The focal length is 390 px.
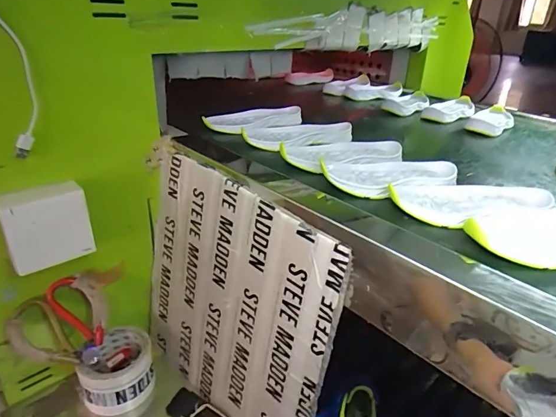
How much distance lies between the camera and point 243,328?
49.5 cm

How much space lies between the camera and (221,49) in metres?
0.594

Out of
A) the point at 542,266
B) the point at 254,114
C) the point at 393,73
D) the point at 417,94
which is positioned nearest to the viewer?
the point at 542,266

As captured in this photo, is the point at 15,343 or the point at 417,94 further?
the point at 417,94

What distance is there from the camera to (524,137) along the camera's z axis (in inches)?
27.61

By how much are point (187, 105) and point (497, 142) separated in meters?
0.568

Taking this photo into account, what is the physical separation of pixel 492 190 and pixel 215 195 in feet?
1.081

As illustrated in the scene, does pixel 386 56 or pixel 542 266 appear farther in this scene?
pixel 386 56

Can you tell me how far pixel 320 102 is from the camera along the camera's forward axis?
938 millimetres

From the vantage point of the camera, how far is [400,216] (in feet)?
1.348

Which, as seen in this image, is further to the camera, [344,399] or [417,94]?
[417,94]

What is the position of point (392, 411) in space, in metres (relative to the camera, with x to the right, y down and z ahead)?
(0.180, 0.319, 0.620)

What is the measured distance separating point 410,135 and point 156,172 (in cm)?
51.8

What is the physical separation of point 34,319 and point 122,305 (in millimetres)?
113

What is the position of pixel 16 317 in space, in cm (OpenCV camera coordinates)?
(-33.3, 13.9, 52.2)

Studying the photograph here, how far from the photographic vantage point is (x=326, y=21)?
0.703 m

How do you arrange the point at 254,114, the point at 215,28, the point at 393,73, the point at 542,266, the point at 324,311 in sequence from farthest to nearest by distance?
the point at 393,73 > the point at 254,114 > the point at 215,28 > the point at 324,311 > the point at 542,266

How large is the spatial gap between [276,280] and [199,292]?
17.0 cm

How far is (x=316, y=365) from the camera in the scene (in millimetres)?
410

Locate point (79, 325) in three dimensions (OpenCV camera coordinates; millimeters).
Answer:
(-274, 161, 562)

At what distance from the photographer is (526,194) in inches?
16.70

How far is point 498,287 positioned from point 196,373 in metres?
0.457

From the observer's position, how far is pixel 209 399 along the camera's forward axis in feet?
1.897
